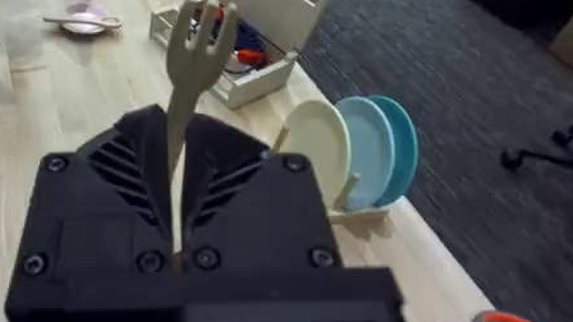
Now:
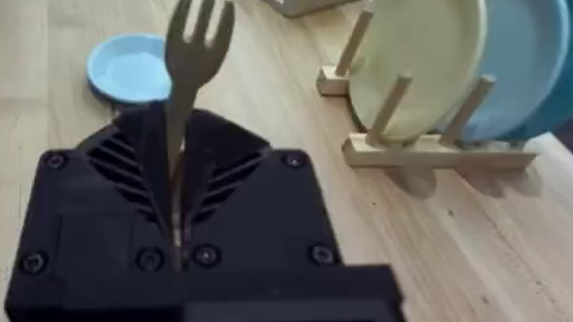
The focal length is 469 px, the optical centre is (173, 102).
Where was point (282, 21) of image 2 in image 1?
[227, 112]
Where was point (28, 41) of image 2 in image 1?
[50, 146]
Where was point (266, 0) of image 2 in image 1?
[216, 96]
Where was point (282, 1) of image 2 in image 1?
[227, 98]
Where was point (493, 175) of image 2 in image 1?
[364, 225]
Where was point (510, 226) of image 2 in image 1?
[373, 259]
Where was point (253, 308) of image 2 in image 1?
on the gripper
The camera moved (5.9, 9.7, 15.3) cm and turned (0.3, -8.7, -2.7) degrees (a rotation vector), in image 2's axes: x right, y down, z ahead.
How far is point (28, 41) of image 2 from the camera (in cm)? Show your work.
Same point in image 1: (50, 146)
Lens distortion: small
With the camera's turn undone = (50, 146) rotated by (-0.3, 8.7, 2.7) degrees = (122, 143)
Shift in y = 143 − 41 = 102 px
Pixels from centre = 143 − 102 = 41 px
Depth = (focal length × move down − pixels from centre × move ahead) / shift = (469 × 9.7 − 41 × 15.3) / 102 = (4549.3 − 627.3) / 102 = 3922 / 102 = 38.5 cm
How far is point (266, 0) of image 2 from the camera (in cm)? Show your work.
Same point in image 1: (216, 96)
Lens distortion: small
With the camera's turn undone = (216, 96) rotated by (-0.3, 8.7, 2.7) degrees = (290, 102)
Shift in y = 102 − 0 = 102 px
Pixels from centre = 102 − 102 = 0 px
Depth = (focal length × move down − pixels from centre × move ahead) / shift = (469 × 9.7 − 0 × 15.3) / 102 = (4549.3 − 0) / 102 = 4549.3 / 102 = 44.6 cm
